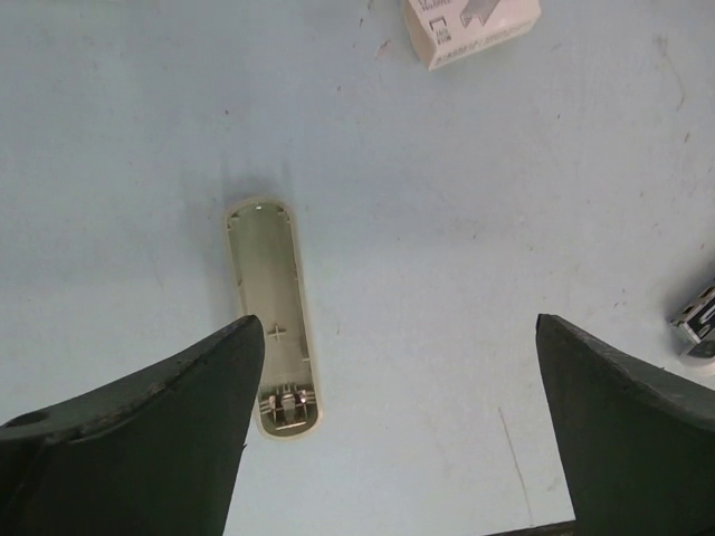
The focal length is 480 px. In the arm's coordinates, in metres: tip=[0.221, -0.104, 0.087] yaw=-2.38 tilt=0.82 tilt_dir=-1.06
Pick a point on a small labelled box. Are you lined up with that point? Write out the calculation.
Small labelled box: at (456, 27)
Going straight down, the gripper lands at: (357, 292)
Gap right in the picture ≈ 0.040 m
Gap up in the picture ≈ 0.115 m
Picture right, in the arm's axes = (cos(yaw), sin(yaw)) = (cos(-2.38), sin(-2.38)) = (-0.724, -0.690)
Picture up, in the arm's axes = (-sin(yaw), cos(yaw)) = (0.690, -0.724)
Move = gap right · picture right + gap up · picture up = 0.040 · (-0.724, -0.690) + 0.115 · (0.690, -0.724) = (0.050, -0.111) m
New position = tip + move = (0.221, -0.104) + (0.050, -0.111) = (0.271, -0.215) m
Distance to move = √(0.050² + (-0.111)²) = 0.122 m
Lined up (within 0.02 m)? 0.122 ≥ 0.02, so no
